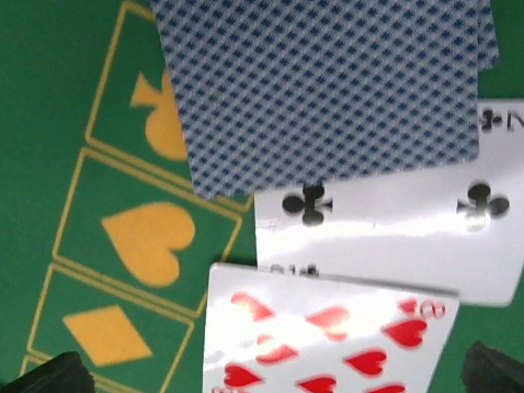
Distance of the card located at (303, 345) from the gripper fingertips? No need to be exact.
approx. 6 cm
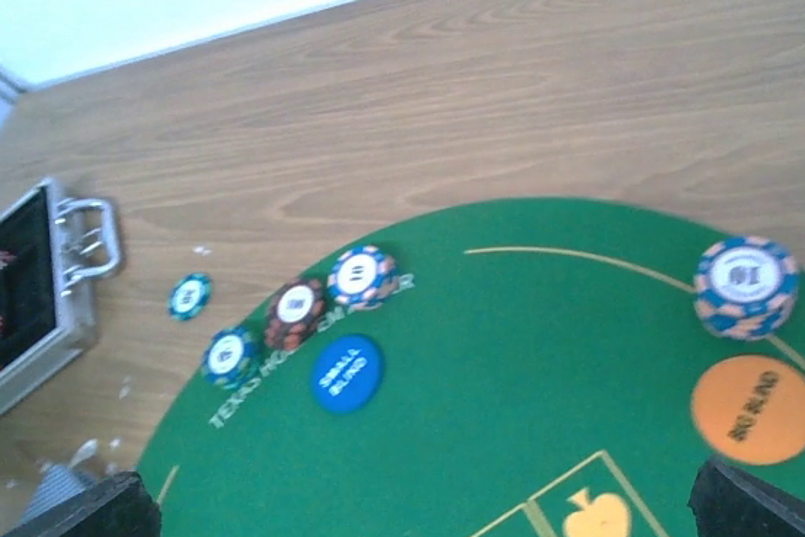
Distance of the orange token from the gripper fingertips? No need to be exact.
approx. 21 cm
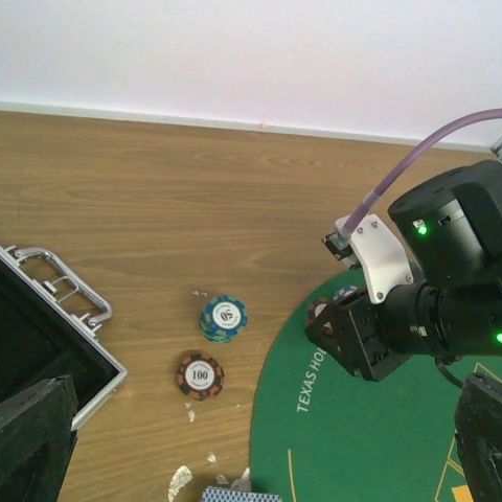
Distance of the case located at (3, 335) from the gripper fingertips? No need to be exact.
approx. 32 cm
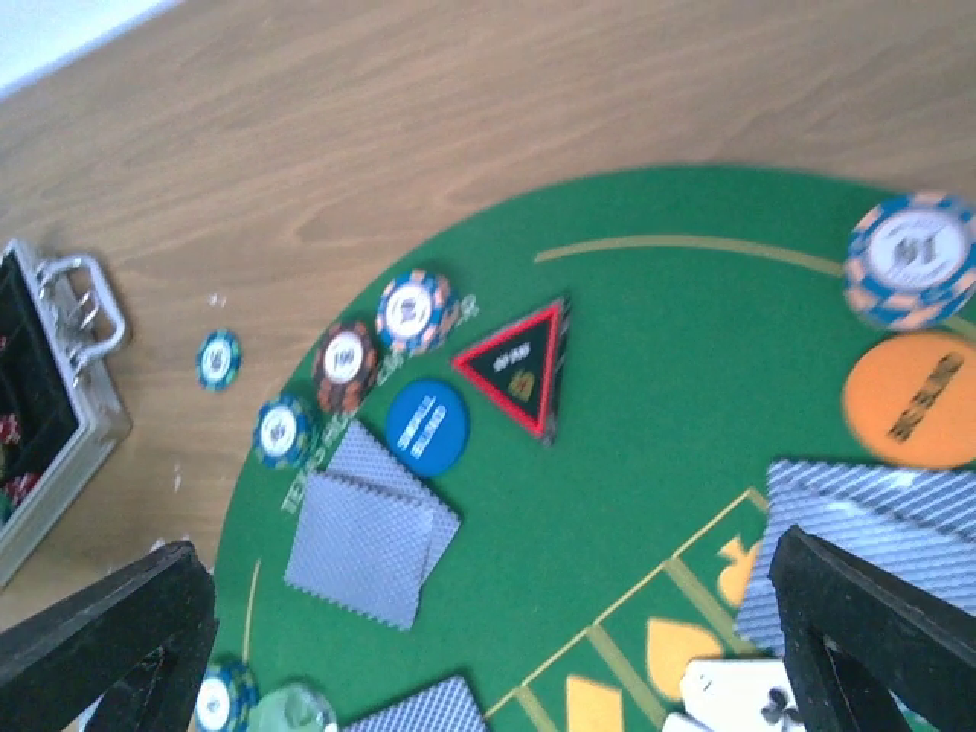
Distance of the small blind token located at (429, 415) from the gripper fingertips? No need to be exact.
approx. 21 cm
